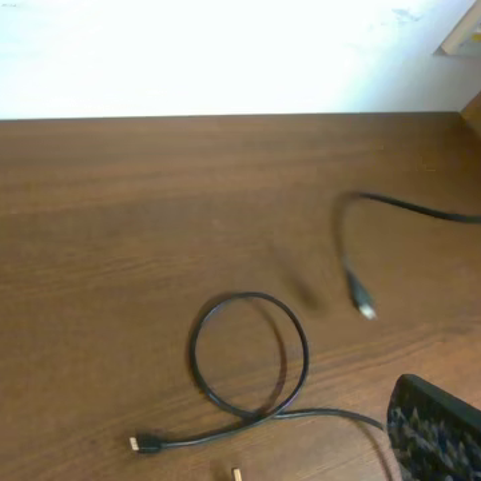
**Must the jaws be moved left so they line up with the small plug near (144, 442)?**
Yes

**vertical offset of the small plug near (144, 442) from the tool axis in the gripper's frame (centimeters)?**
25.1cm down

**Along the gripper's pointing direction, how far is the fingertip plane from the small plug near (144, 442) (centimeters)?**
19.0cm

